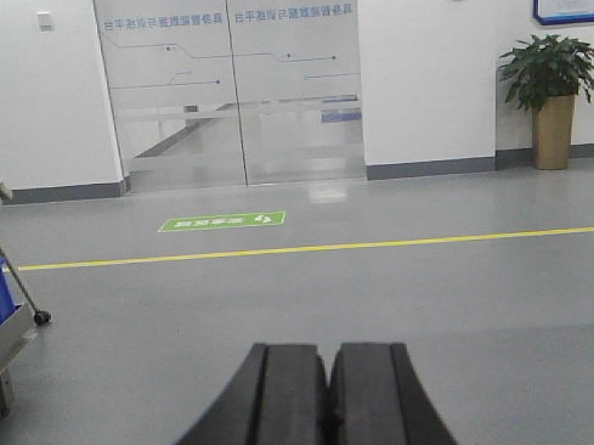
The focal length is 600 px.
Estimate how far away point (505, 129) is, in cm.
440.6
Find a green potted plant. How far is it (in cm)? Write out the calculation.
Location: (550, 97)
Edges: (536, 166), (553, 34)
Span in pixels = √((553 - 536)² + (166 - 34)²) = 133 px
Real span ≈ 92.0 cm
Distance = focal length × real span / span in pixels = 600 × 92.0 / 133 = 415.0 cm
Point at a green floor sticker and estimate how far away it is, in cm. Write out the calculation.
Location: (221, 223)
Edges: (161, 225), (286, 217)
Span in pixels = √((286 - 161)² + (225 - 217)²) = 125 px
Real span ≈ 73.9 cm
Distance = focal length × real span / span in pixels = 600 × 73.9 / 125 = 354.7 cm
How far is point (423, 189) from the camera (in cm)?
398.0
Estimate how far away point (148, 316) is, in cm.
233.9
